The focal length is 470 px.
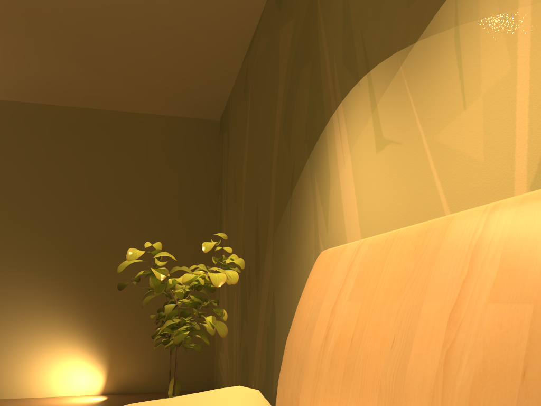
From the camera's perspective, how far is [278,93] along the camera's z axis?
2.28 metres

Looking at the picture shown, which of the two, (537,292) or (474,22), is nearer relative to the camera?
(537,292)

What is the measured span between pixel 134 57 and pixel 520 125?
301 cm

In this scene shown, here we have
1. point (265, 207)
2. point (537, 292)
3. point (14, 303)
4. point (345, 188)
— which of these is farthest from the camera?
point (14, 303)

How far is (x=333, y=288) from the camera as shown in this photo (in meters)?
1.16

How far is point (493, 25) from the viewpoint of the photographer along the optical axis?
816 mm

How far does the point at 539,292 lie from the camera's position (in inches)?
21.1

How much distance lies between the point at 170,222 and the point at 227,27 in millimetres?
1853

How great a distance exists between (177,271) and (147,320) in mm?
470

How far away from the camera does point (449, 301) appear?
2.25ft

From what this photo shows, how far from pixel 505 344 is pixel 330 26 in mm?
1317

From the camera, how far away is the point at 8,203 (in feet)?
12.6

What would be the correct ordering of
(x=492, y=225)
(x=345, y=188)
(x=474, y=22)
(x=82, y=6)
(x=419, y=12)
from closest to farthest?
(x=492, y=225) < (x=474, y=22) < (x=419, y=12) < (x=345, y=188) < (x=82, y=6)

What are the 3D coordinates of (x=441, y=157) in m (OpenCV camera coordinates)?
(0.34, -0.09, 0.94)

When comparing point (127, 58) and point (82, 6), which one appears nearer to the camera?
point (82, 6)

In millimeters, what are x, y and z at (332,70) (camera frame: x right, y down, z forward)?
(208, -446, 1572)

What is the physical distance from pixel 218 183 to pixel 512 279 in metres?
3.80

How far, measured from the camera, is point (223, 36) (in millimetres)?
3008

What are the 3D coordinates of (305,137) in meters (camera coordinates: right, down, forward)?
(0.14, -0.26, 1.83)

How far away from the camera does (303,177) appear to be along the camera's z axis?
1821 mm

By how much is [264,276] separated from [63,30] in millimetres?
2021

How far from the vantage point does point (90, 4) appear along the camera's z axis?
2.69 meters

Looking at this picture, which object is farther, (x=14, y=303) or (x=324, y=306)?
(x=14, y=303)
